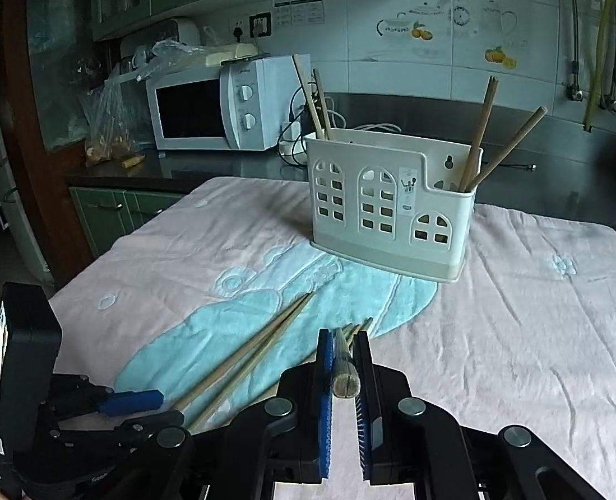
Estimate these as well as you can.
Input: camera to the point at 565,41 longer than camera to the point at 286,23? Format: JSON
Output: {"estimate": false}
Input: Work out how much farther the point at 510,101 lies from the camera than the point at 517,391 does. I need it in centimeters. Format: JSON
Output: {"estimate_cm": 60.5}
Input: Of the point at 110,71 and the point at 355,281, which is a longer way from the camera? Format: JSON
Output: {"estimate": "point at 110,71"}
